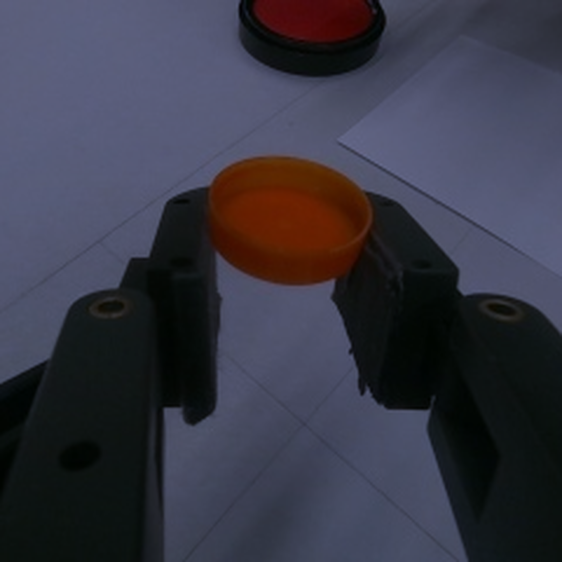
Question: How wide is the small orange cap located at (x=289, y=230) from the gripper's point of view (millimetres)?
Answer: ~32mm.

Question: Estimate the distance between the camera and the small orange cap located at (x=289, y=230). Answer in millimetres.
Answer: ~101mm.

